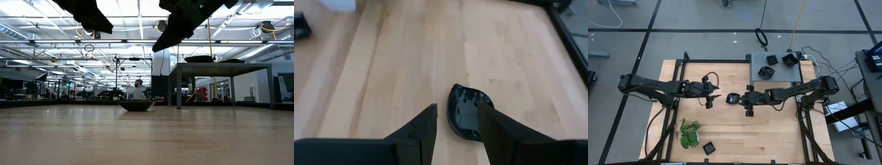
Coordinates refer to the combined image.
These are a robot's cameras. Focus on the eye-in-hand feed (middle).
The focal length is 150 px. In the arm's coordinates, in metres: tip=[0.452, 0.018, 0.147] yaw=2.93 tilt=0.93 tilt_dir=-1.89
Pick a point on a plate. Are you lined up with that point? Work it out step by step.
Plate: at (468, 112)
Where the gripper would land, going straight down: (433, 144)
Error right in the image ≈ 0.052 m
Error up in the image ≈ 0.045 m
Image right, in the arm's axes = (cos(yaw), sin(yaw)) = (cos(2.93), sin(2.93)) = (-0.978, 0.210)
Image up, in the arm's axes = (-sin(yaw), cos(yaw)) = (-0.210, -0.978)
Move = error right × image right + error up × image up = 0.052 × (-0.978, 0.210) + 0.045 × (-0.210, -0.978) = (-0.060, -0.033) m
Goal = tip + move = (0.452, 0.018) + (-0.060, -0.033) = (0.392, -0.015) m
Length of the move = √((-0.060)² + (-0.033)²) = 0.068 m
Lined up (within 0.02 m)? 0.068 ≥ 0.02, so no
